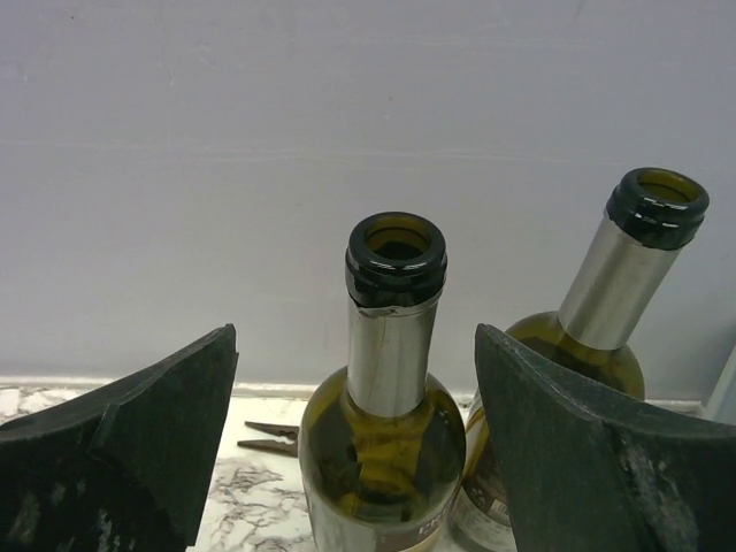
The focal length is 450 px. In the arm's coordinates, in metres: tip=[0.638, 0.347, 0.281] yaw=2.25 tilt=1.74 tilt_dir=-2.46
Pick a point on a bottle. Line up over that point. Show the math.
Bottle: pixel (382, 434)
Spot straight below the gripper: (353, 338)
Error right in the picture ≈ 0.010 m
Error up in the picture ≈ -0.010 m
Picture right, in the arm's axes = (cos(yaw), sin(yaw)) = (cos(2.25), sin(2.25)) = (-0.628, 0.778)
Picture up, in the arm's axes = (-sin(yaw), cos(yaw)) = (-0.778, -0.628)
Move = error right × picture right + error up × picture up = 0.010 × (-0.628, 0.778) + (-0.010) × (-0.778, -0.628) = (0.002, 0.014) m
Goal = tip + move = (0.638, 0.347) + (0.002, 0.014) = (0.640, 0.361) m
Distance to move = √(0.002² + 0.014²) = 0.014 m
Lined up before moving (within 0.02 m)? 0.014 < 0.02, so yes
